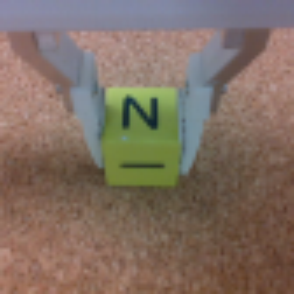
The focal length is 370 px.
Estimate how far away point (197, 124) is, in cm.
16.5
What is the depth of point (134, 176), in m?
0.188
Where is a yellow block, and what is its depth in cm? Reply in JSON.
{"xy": [141, 145], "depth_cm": 16.6}
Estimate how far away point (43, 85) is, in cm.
23.3
